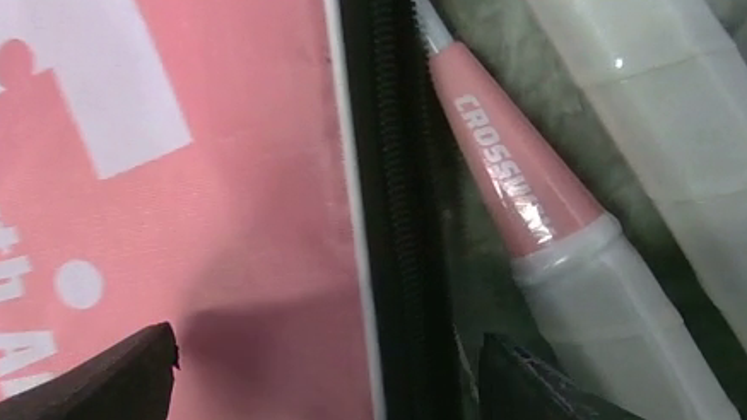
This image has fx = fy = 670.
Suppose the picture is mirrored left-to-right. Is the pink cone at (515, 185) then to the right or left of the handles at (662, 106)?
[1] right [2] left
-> [1]
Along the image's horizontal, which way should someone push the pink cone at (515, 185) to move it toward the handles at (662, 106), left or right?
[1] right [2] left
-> [1]
